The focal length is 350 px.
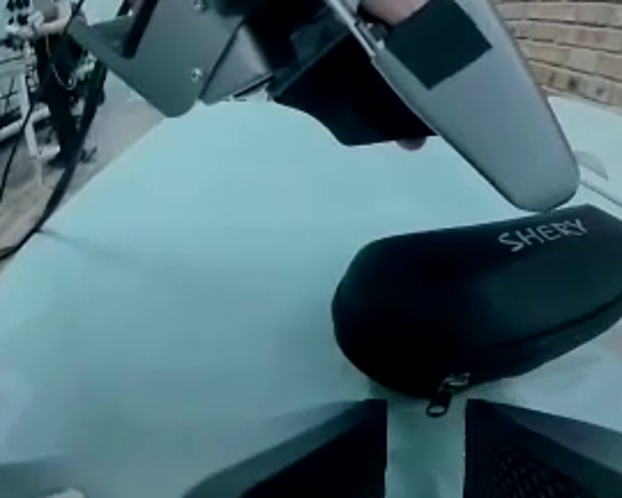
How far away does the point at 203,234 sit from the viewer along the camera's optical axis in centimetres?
24.1

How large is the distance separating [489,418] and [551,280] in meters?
0.06

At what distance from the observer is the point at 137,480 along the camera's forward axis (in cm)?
11.1

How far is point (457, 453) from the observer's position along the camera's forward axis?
0.11 meters

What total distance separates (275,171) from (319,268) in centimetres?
15.6

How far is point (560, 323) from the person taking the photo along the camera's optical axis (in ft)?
0.32

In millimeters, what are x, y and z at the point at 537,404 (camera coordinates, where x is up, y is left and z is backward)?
(-67, -88, -115)

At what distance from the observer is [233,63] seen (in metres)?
0.12

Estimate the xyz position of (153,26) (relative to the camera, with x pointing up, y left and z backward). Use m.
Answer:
(0.082, 0.065, -0.123)

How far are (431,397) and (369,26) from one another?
124 mm

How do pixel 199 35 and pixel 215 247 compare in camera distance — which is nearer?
pixel 199 35

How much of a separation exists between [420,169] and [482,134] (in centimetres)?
24.6

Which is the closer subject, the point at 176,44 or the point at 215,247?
the point at 176,44

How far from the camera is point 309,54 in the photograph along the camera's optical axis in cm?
13.4

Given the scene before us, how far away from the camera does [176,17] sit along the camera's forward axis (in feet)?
0.39

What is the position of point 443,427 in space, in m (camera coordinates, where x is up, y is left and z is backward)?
(-0.068, -0.046, -0.116)

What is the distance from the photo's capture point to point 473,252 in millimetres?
114

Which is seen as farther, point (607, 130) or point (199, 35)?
point (607, 130)

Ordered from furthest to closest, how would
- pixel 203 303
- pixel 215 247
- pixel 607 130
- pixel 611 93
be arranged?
1. pixel 611 93
2. pixel 607 130
3. pixel 215 247
4. pixel 203 303

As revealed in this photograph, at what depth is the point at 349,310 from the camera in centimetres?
12.4

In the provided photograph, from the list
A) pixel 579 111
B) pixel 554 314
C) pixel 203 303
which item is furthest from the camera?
pixel 579 111

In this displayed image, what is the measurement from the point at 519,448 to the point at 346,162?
12.68 inches

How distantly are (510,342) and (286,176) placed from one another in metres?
0.26
